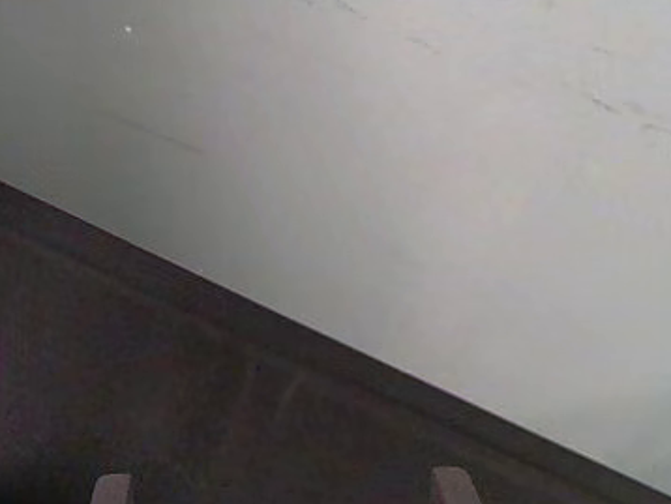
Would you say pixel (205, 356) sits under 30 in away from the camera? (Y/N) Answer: Y
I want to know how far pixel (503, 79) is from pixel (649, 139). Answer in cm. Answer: 12.6
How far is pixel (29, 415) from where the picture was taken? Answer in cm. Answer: 29.8
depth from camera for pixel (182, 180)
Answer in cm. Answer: 73.3
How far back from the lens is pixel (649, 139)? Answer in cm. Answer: 64.0
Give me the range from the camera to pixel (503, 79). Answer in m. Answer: 0.642
